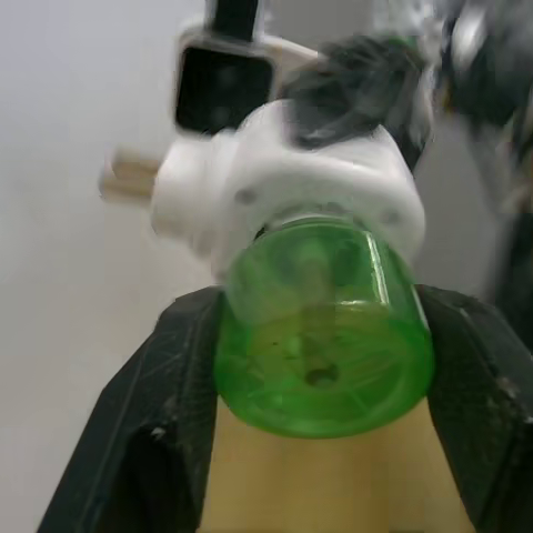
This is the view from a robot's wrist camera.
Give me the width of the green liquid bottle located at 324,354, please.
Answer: Approximately 39 mm.
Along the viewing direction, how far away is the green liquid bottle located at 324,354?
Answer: The camera is 81 mm from the green liquid bottle located at 324,354.
